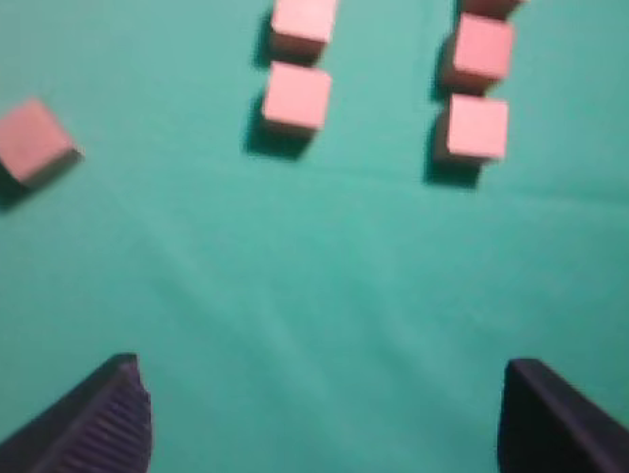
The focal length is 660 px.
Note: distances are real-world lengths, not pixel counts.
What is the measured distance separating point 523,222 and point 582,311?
5.8 cm

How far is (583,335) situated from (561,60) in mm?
157

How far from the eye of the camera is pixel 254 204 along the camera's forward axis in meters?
0.354

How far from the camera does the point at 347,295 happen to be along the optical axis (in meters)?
0.355

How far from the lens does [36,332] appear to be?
33.2 centimetres

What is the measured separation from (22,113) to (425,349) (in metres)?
0.232

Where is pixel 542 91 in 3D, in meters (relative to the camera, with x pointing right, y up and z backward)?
(0.132, 0.084, -0.380)

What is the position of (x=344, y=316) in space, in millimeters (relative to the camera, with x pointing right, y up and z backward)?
(16, -42, -353)

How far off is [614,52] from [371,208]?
0.175m

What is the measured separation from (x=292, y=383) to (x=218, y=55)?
0.591 feet

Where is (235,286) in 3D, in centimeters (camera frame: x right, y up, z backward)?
(-4.1, -2.6, -34.9)

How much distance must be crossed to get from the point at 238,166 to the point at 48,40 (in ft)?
0.392

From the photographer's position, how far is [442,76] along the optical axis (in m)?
0.367

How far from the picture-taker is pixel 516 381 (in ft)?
0.361

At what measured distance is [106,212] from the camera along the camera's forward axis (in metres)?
0.344

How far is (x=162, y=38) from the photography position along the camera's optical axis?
359 mm

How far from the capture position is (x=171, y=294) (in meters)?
0.344

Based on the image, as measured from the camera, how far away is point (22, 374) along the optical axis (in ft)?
1.081
